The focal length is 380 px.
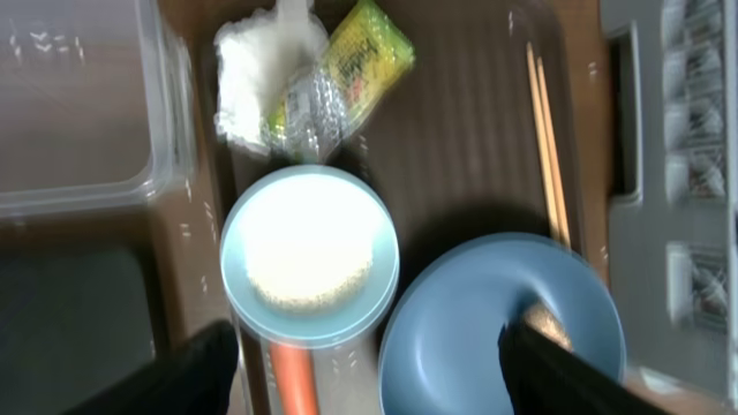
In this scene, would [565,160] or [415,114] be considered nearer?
[415,114]

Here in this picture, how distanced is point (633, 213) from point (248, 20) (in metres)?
0.35

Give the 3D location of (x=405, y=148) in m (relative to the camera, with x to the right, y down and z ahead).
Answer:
(0.027, -0.050, 0.309)

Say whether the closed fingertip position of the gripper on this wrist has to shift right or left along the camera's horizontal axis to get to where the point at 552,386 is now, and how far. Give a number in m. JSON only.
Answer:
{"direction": "right", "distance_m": 0.037}

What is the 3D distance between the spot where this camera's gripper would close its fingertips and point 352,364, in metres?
0.23

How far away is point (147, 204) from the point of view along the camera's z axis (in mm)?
280

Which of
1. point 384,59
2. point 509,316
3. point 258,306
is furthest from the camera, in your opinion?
point 509,316

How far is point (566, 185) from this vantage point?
333 mm

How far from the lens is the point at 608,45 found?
339 mm

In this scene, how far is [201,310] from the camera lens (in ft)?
0.94

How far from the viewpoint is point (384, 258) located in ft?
0.88

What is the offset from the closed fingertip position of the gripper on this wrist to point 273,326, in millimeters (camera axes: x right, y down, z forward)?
(-67, 48, 161)

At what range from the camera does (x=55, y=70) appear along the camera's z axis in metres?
0.27

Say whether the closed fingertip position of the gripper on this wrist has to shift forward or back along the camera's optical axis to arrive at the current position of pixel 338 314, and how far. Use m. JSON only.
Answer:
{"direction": "forward", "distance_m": 0.181}

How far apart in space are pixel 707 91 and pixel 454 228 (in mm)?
202

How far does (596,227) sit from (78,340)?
17.16 inches

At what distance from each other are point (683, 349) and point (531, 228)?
142 mm

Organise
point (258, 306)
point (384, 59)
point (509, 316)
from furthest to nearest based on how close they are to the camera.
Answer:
point (509, 316) > point (384, 59) > point (258, 306)

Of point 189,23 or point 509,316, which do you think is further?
point 509,316

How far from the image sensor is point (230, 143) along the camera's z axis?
286 mm

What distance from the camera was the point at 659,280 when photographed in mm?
301

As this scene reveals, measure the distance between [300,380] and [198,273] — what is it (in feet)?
0.37

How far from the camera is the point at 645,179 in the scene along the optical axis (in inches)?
12.07

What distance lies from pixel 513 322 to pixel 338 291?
159 millimetres

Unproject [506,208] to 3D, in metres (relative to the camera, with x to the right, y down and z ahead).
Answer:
(0.117, 0.000, 0.326)

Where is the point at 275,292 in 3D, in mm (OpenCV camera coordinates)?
(-72, 63, 279)

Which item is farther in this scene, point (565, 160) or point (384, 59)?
point (565, 160)
